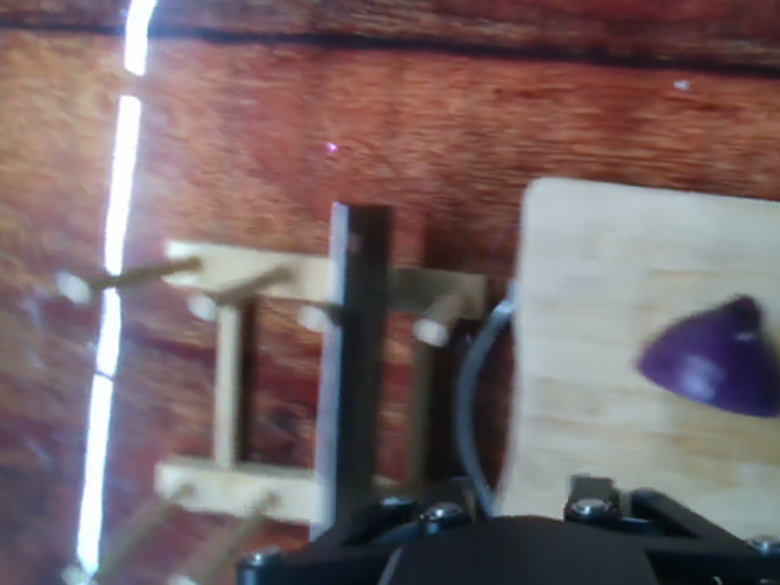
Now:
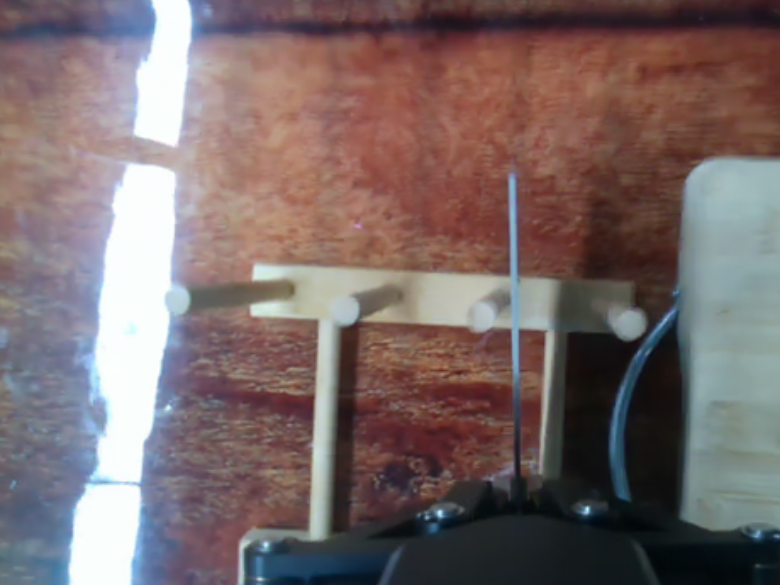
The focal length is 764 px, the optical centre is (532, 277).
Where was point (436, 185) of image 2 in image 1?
[319, 178]
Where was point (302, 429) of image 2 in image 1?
[203, 373]
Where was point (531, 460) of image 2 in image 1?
[395, 413]
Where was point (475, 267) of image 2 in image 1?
hidden
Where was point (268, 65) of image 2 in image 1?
[179, 66]
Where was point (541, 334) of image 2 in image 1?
[406, 313]
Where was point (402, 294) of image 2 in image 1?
[289, 274]
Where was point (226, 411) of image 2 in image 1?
[142, 355]
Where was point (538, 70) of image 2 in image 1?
[409, 85]
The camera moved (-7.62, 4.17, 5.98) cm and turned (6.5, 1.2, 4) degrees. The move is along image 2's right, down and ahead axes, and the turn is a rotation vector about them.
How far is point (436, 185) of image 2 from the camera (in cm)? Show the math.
Match in image 1: (319, 178)
Lens distortion: small
Without the rotation = (319, 178) rotated by (-6.5, -1.2, -4) degrees = (300, 280)
Parallax in x = 300 - 436 = -136 px
Pixels from centre = 300 - 532 = -232 px
Depth = (focal length * move right - pixels from centre * move ahead) / parallax = (764 * (-7.62) - (-232) * 5.98) / (-136) = (-5821.68 - (-1387.36)) / (-136) = -4434.32 / (-136) = 32.6 cm
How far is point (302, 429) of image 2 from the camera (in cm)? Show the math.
Match in image 1: (203, 373)
Lens distortion: small
Without the rotation = (203, 373) rotated by (-6.5, -1.2, -4) degrees = (187, 488)
Parallax in x = 187 - 302 = -115 px
Pixels from centre = 187 - 532 = -345 px
Depth = (focal length * move right - pixels from centre * move ahead) / parallax = (764 * (-7.62) - (-345) * 5.98) / (-115) = (-5821.68 - (-2063.1)) / (-115) = -3758.58 / (-115) = 32.7 cm
